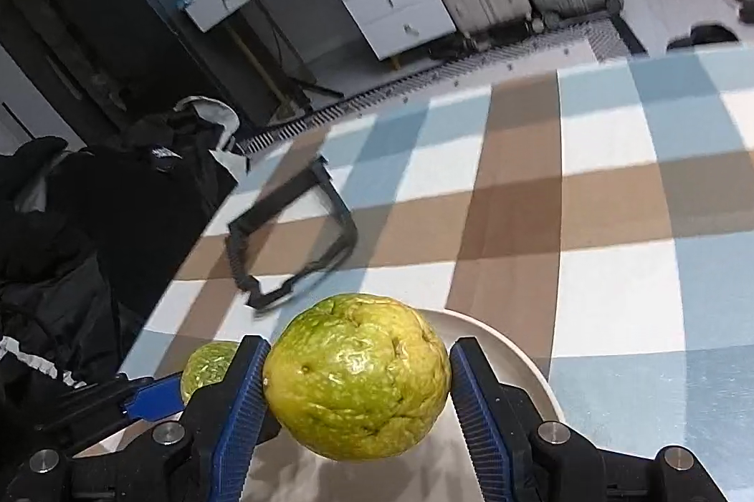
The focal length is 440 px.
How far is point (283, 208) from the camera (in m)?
0.421
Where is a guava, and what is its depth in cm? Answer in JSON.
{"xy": [357, 378], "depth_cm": 9.8}
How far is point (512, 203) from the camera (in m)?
0.270
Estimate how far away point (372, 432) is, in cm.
9.8
